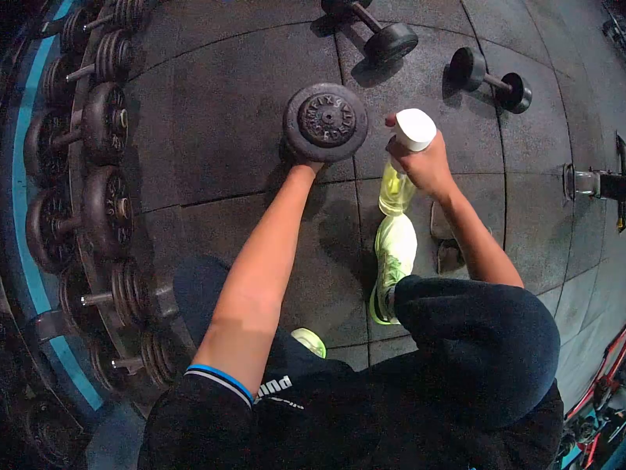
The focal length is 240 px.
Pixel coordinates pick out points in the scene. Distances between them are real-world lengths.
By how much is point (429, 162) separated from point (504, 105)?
59.3 cm

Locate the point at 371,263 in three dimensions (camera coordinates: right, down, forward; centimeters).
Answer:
(15.9, 7.9, 64.5)

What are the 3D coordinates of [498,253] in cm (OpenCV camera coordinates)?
(27.7, 2.6, 28.4)

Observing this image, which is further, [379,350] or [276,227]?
[379,350]

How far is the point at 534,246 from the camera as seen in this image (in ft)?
2.01

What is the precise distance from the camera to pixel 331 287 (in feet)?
2.18

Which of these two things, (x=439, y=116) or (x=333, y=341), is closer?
(x=439, y=116)

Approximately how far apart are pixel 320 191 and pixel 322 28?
495 mm

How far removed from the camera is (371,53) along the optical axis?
1.677ft

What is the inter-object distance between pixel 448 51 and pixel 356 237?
65.4 cm

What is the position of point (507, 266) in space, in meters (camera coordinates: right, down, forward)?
(0.297, 0.046, 0.280)

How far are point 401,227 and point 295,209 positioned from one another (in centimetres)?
31.2

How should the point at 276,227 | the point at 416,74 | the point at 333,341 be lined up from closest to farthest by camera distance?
the point at 276,227, the point at 416,74, the point at 333,341

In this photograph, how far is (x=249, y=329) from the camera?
9.80 inches

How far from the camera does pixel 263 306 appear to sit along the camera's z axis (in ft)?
0.96

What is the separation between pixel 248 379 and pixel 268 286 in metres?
0.12

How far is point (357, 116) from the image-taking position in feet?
1.20

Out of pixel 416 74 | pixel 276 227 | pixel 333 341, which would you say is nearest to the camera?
pixel 276 227

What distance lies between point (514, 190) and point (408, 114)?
61.8cm

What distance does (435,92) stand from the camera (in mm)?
530

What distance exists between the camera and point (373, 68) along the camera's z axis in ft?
1.72

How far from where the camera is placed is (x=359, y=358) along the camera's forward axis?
717mm
